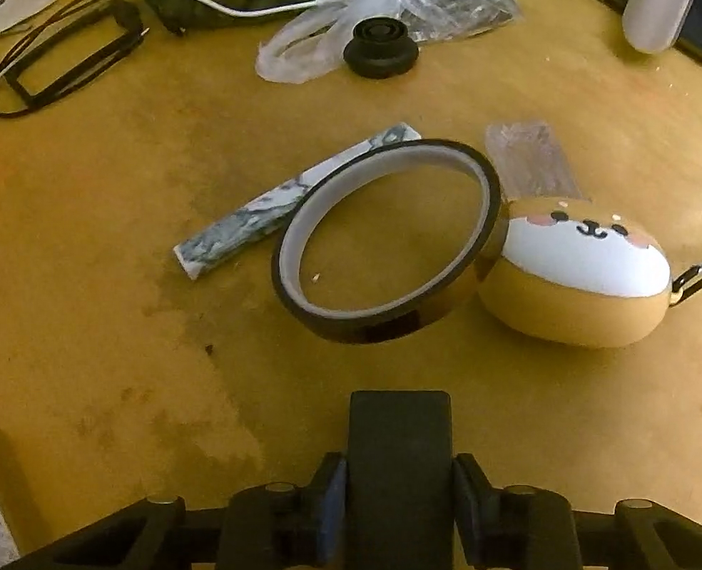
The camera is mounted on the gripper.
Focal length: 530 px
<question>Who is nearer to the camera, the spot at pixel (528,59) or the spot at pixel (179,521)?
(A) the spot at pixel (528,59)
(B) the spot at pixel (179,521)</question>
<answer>B</answer>
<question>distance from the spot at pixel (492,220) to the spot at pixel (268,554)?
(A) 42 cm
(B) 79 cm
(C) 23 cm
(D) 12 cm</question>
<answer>D</answer>
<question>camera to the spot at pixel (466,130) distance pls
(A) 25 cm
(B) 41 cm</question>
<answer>A</answer>
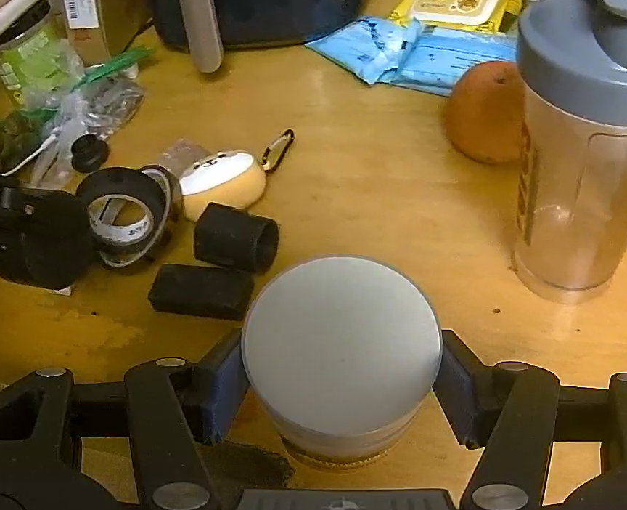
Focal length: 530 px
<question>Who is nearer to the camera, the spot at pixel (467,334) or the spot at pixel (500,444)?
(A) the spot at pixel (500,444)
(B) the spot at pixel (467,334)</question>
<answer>A</answer>
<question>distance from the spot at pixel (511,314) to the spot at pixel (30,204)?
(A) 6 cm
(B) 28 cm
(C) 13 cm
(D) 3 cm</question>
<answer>B</answer>
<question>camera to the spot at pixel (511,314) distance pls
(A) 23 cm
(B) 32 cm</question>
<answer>B</answer>
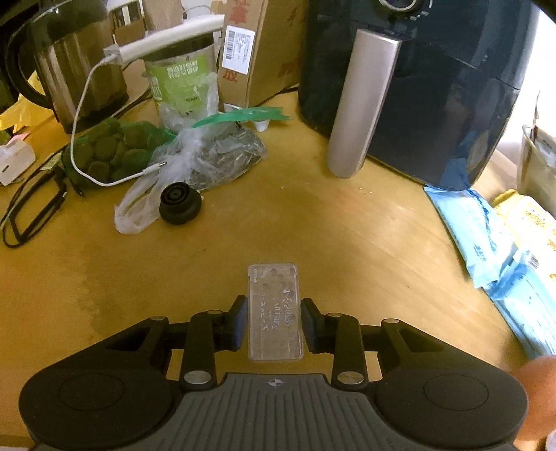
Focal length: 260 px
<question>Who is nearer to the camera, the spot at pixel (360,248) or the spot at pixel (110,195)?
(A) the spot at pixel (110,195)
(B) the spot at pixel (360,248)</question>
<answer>B</answer>
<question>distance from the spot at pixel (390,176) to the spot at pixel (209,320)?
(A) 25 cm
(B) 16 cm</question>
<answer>A</answer>
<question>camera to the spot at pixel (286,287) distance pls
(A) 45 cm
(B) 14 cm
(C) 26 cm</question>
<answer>B</answer>
